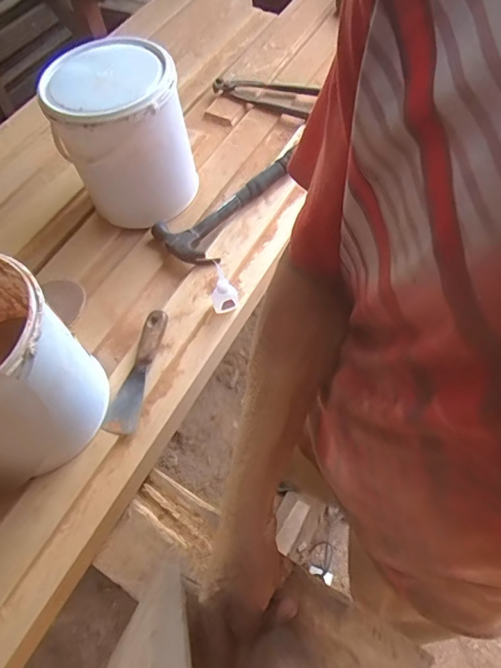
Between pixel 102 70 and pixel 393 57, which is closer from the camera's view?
pixel 393 57

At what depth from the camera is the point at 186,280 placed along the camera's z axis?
2.197 feet

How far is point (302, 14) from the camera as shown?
1.03 meters

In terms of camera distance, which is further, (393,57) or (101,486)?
(101,486)

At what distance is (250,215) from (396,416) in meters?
0.47

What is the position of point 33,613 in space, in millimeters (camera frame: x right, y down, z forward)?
(-225, 291, 477)

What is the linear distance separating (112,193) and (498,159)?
0.58m

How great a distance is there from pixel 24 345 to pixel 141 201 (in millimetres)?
389

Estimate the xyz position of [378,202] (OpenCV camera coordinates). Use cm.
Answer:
(7.4, -7.6, 26.7)

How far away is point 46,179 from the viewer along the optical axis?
2.669 feet

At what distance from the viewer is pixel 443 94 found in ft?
0.66

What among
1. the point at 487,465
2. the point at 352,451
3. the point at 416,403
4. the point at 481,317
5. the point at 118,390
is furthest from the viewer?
the point at 118,390

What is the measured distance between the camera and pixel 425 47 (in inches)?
8.29

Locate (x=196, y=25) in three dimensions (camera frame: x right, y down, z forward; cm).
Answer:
(-12.5, -71.0, 105.8)

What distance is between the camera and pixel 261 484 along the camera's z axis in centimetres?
41.4

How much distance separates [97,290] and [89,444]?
0.757 feet

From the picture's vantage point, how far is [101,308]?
65.0 centimetres

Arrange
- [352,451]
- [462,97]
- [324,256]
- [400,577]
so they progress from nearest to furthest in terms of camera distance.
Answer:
[462,97], [324,256], [352,451], [400,577]

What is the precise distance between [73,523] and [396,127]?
50.3 centimetres

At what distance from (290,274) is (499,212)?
20.3 cm

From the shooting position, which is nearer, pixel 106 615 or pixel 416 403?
pixel 416 403

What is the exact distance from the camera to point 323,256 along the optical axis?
370mm

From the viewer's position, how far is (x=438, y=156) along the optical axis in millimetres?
214
